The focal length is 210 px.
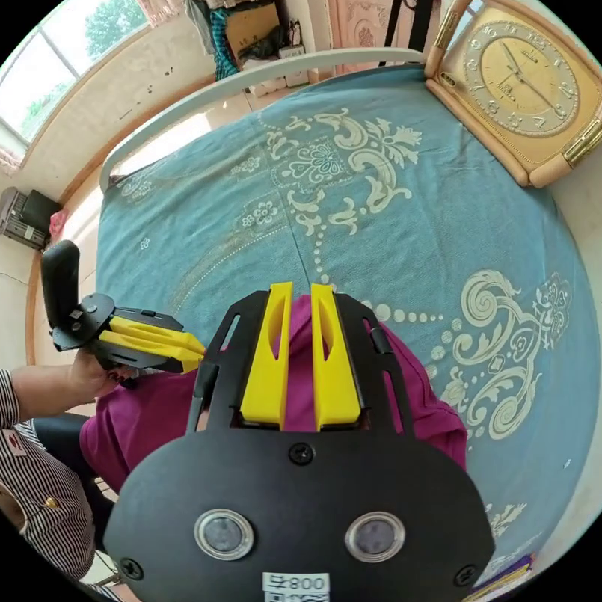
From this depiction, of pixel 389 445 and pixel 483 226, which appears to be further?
pixel 483 226

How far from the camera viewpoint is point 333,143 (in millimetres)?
306

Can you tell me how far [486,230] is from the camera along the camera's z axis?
0.782 ft

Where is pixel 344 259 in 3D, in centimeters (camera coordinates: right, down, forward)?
(5.7, -5.4, 26.9)

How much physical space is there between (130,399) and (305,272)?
364 mm

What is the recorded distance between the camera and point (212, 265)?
0.298 metres

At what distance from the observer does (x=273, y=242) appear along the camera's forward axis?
290 mm

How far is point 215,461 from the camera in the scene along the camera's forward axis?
4.3cm

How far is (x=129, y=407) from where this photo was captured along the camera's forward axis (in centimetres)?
26.8

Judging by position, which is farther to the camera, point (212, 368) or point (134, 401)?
point (134, 401)

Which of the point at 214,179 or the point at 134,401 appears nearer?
the point at 134,401

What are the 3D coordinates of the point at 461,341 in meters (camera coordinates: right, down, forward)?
(0.209, 0.055, 0.225)

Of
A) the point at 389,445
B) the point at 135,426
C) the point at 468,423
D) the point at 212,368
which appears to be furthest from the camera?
the point at 135,426

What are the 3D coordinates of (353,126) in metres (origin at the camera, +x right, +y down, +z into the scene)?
(0.099, -0.328, 0.307)

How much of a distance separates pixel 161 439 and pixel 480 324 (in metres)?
0.500

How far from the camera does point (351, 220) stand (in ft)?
0.912

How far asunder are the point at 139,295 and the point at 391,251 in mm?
416

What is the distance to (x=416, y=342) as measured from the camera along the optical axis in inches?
9.33

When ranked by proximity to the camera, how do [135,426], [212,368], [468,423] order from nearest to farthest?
1. [212,368]
2. [468,423]
3. [135,426]

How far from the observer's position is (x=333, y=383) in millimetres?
70

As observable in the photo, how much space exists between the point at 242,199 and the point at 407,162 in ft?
0.930

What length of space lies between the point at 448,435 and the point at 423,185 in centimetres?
35.9

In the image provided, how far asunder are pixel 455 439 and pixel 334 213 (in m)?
0.347
